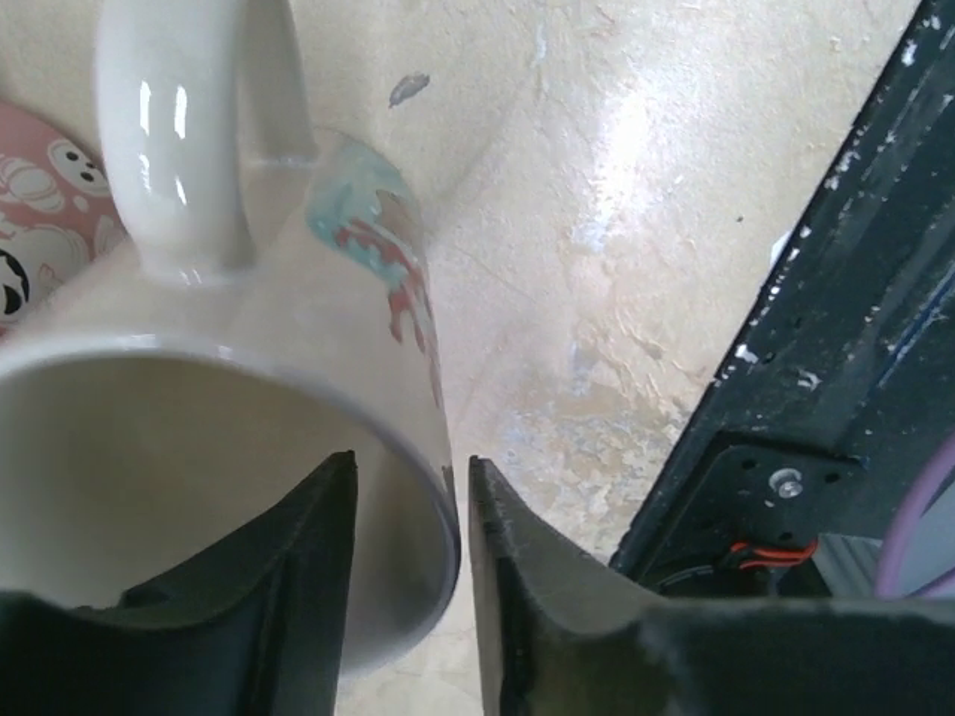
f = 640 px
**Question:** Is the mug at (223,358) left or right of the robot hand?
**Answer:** left

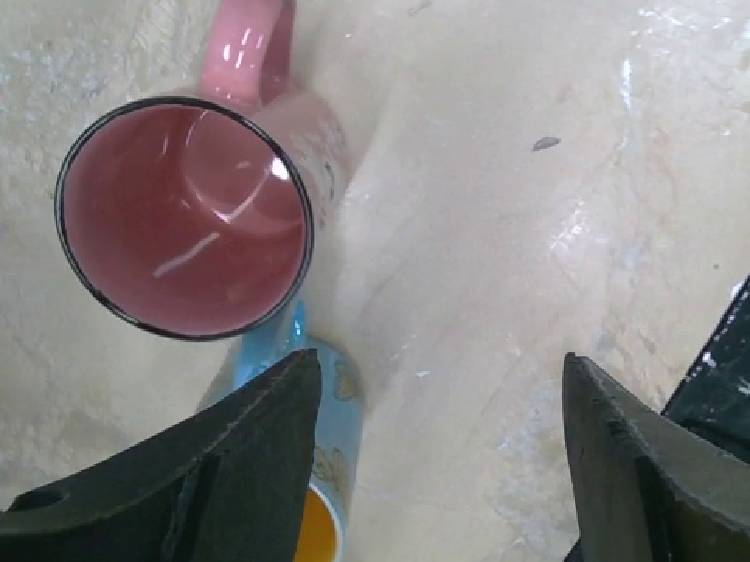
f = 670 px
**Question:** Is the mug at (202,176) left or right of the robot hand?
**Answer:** left

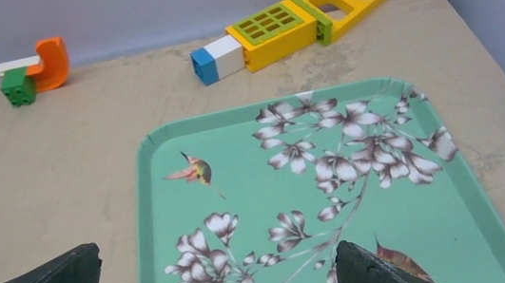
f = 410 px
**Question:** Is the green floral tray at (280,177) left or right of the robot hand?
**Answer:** right

